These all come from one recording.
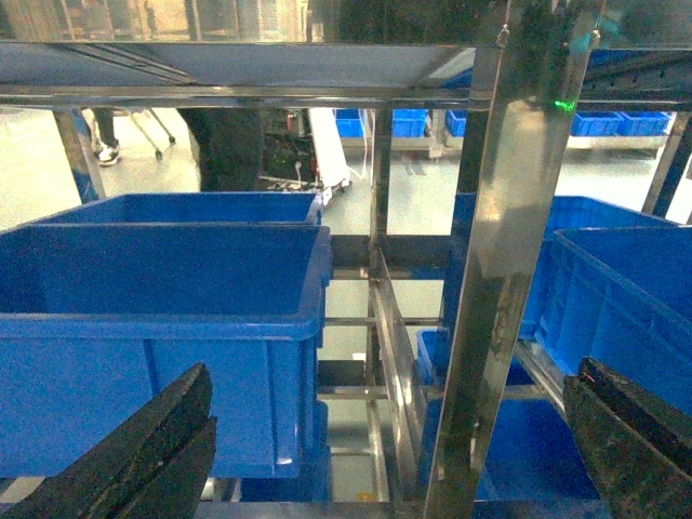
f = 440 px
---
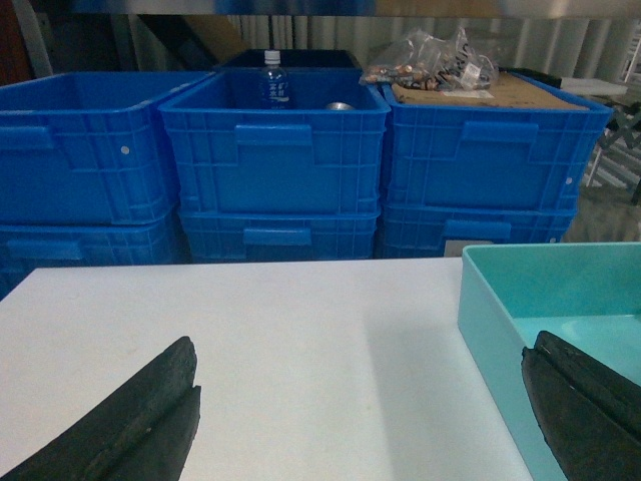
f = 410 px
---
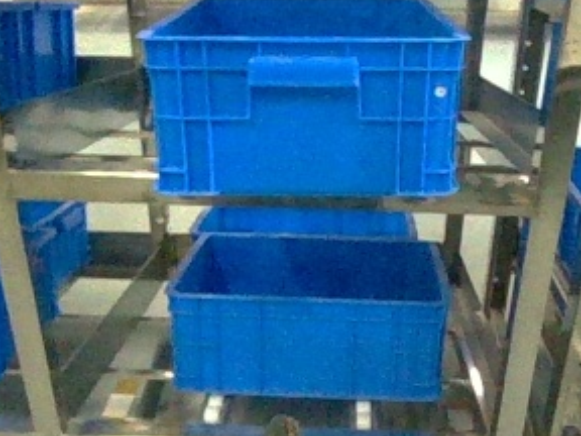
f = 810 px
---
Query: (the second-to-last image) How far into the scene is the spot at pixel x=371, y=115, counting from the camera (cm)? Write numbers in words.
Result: fifty-five centimetres
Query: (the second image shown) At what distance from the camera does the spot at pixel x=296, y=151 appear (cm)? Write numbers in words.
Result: fifty-seven centimetres
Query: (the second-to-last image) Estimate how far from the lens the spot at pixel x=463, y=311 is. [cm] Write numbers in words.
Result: forty-five centimetres
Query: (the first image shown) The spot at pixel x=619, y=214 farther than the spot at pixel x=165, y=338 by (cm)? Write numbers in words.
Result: fifty-seven centimetres
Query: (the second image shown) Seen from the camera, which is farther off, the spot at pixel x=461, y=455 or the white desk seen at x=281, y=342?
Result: the white desk seen at x=281, y=342
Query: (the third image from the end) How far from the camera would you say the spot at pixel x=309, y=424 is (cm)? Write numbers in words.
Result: forty-two centimetres
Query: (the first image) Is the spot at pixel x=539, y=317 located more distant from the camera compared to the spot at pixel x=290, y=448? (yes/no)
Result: yes
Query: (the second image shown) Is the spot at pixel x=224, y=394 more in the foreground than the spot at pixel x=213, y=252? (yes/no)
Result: yes
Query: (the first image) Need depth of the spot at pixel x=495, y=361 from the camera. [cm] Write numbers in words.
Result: twenty-six centimetres
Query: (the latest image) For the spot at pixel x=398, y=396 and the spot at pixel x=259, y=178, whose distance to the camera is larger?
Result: the spot at pixel x=398, y=396
